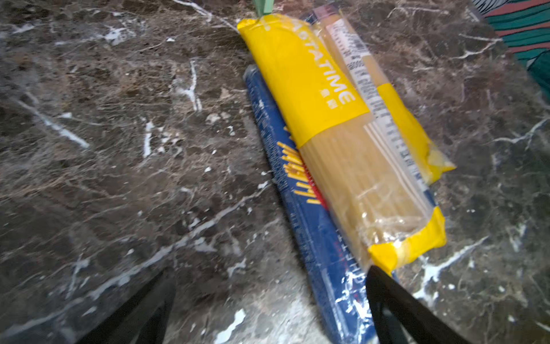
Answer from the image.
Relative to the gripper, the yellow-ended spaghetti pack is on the right.
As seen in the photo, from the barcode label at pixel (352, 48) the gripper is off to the left.
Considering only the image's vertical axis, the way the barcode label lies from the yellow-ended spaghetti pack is up.
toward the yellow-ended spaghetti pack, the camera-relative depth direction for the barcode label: closer
